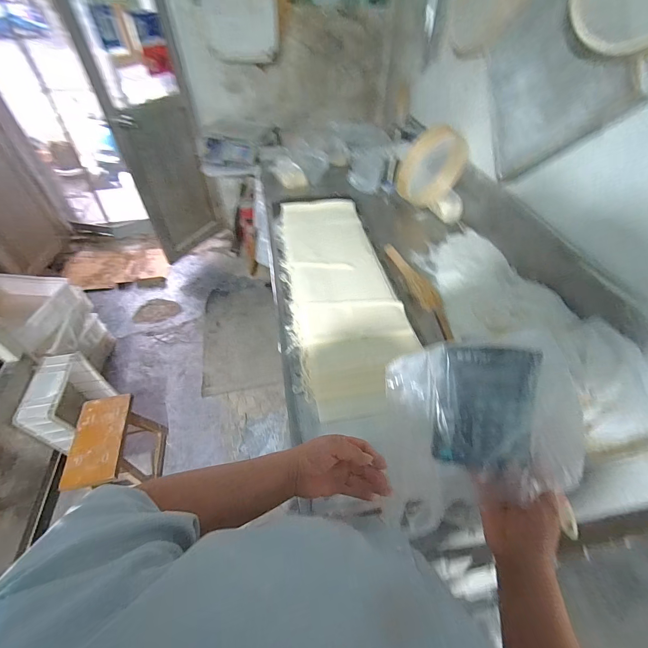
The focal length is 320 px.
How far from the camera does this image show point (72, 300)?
4.634ft

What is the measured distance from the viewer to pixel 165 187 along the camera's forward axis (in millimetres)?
1785

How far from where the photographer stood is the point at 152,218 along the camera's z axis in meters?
1.814

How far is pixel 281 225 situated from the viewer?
3.764 ft

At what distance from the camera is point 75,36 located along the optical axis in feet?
4.118

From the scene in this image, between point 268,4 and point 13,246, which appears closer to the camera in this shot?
point 268,4

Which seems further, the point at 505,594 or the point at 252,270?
the point at 252,270

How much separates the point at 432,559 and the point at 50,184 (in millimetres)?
2798

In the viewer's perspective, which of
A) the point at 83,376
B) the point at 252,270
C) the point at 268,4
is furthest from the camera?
the point at 252,270

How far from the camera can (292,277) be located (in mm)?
935

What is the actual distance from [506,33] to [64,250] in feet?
7.973

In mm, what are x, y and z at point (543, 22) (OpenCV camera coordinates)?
(533, -730, 780)

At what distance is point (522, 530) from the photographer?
324 millimetres

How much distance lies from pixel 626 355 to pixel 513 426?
1.622ft

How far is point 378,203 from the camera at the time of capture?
1.378 meters

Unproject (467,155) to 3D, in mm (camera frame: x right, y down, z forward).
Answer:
(512, -597, 1139)

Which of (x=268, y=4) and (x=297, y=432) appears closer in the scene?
(x=297, y=432)

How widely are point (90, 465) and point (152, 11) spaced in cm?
190.2

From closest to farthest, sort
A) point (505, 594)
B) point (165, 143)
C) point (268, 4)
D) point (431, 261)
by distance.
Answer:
1. point (505, 594)
2. point (431, 261)
3. point (268, 4)
4. point (165, 143)

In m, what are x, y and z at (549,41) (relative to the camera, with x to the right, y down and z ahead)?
(0.543, -0.679, 0.772)

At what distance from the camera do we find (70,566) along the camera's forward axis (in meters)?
0.175

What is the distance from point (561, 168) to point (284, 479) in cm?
95.3

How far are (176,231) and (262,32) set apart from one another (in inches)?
42.28
